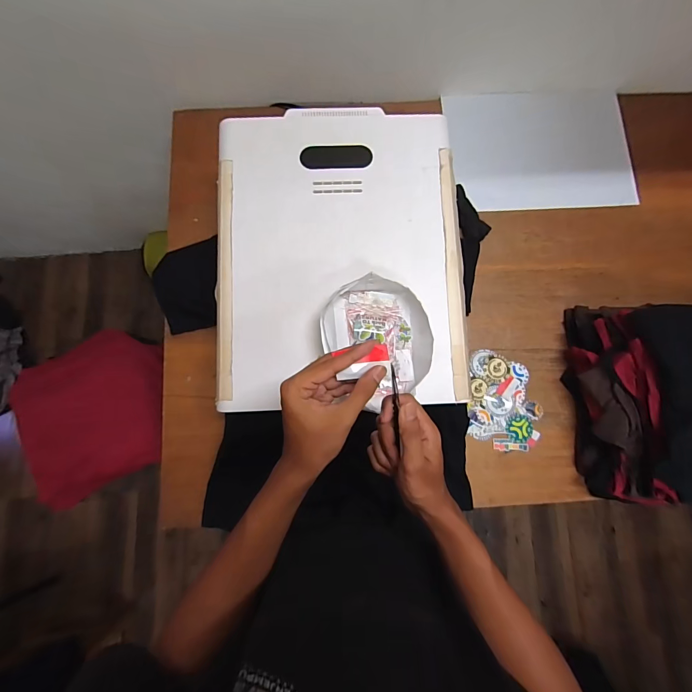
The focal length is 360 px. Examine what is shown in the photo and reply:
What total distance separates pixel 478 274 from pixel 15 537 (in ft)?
6.255

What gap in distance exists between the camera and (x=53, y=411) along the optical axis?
36.06 inches

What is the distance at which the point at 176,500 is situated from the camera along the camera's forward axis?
671 mm

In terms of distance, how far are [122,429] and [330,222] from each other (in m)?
0.846

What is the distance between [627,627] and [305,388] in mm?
1835

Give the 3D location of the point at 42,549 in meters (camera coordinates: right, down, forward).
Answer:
(-1.143, 0.764, 1.341)

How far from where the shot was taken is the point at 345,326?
1.834 feet

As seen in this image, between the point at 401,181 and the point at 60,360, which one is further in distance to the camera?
the point at 60,360

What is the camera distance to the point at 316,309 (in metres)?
0.563

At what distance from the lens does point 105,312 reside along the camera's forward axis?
1.590 meters

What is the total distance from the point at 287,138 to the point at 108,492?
59.64 inches

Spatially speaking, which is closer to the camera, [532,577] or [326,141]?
[326,141]

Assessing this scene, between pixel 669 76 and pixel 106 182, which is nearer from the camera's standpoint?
pixel 669 76

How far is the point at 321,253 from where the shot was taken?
58.1 centimetres

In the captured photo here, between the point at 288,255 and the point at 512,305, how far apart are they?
1.572 feet

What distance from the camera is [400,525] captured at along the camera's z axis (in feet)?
1.707

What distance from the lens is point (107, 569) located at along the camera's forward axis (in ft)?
4.411

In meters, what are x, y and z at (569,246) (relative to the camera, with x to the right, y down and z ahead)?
(0.486, -0.217, 0.774)

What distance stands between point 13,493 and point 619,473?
199.9 cm

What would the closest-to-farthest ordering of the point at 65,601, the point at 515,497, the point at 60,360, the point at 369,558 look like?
the point at 369,558 < the point at 515,497 < the point at 60,360 < the point at 65,601

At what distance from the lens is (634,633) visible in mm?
1366

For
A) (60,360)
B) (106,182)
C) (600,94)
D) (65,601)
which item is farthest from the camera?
(106,182)

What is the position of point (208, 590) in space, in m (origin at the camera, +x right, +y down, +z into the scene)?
(-0.129, 0.229, 0.334)
